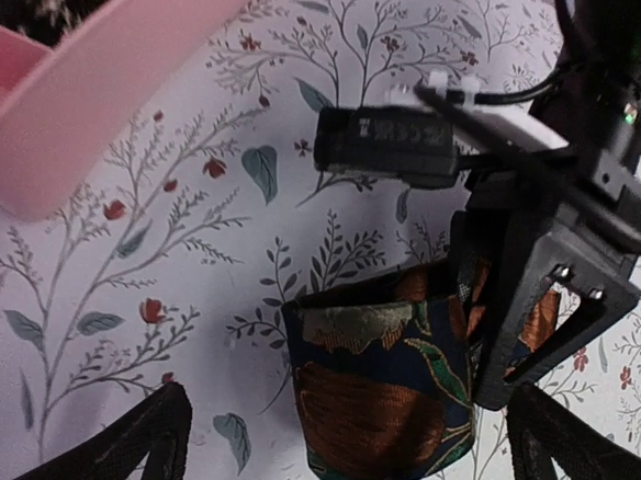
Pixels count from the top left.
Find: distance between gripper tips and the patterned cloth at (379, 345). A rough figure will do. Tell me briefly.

My estimate: 1in.

